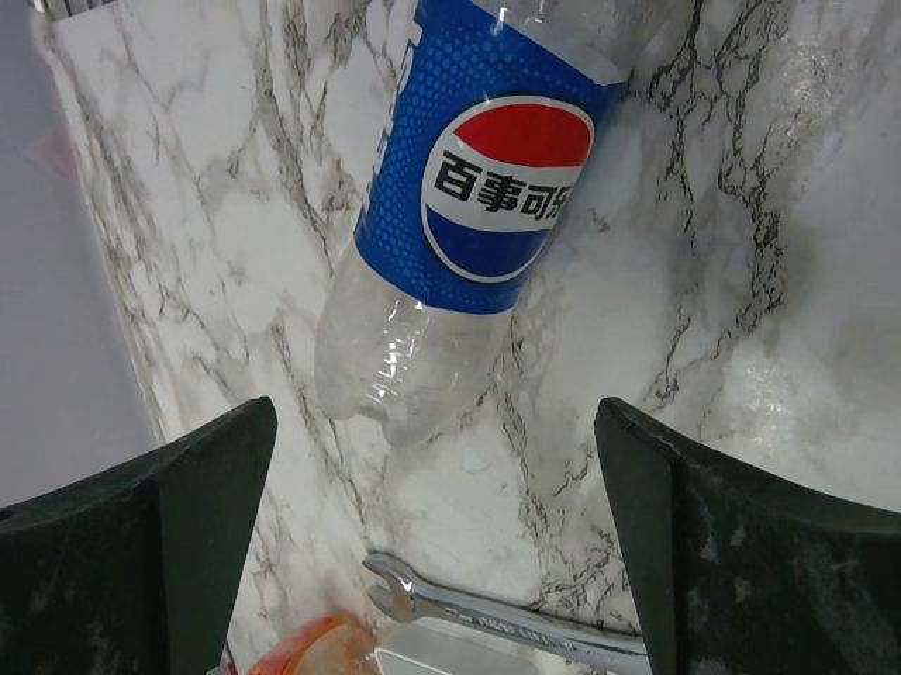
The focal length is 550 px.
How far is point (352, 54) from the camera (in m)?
0.212
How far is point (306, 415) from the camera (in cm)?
32.0
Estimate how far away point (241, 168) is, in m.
0.275
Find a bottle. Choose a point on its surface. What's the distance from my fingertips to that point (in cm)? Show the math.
Where the fingertips would meet: at (433, 414), depth ≈ 14.9 cm
Bottle: at (511, 85), depth ≈ 12.5 cm
Ahead = object depth - fingertip depth = 12.5 - 14.9 = -2.4 cm
Right of the fingertips ≈ 1.9 cm
Down from the fingertips ≈ -7.8 cm
Total distance = sqrt(ahead^2 + right^2 + down^2) = sqrt((-2.4)^2 + 1.9^2 + (-7.8)^2) = 8.4 cm
